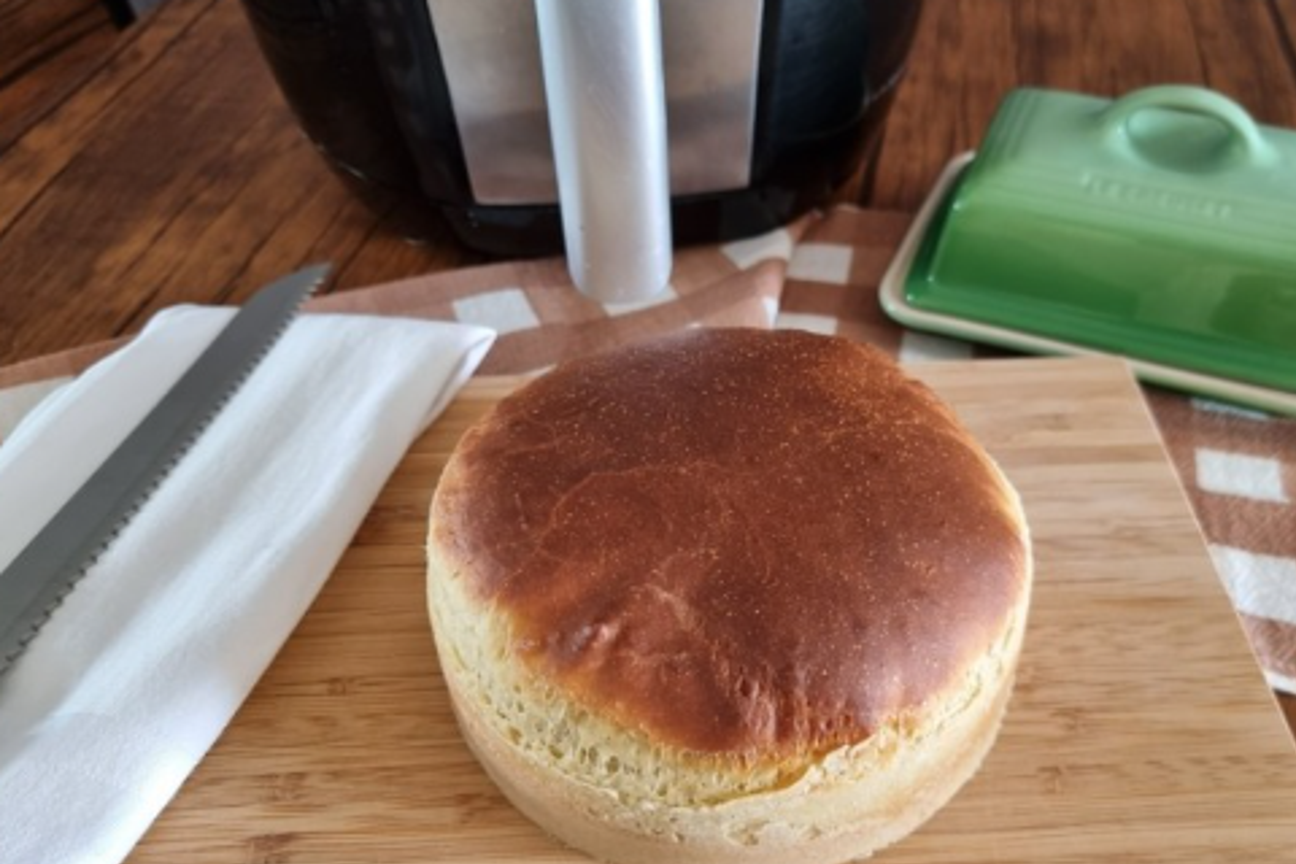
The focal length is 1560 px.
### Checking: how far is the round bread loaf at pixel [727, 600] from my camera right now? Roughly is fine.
about 415 mm

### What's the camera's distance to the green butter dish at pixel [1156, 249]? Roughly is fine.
about 583 mm

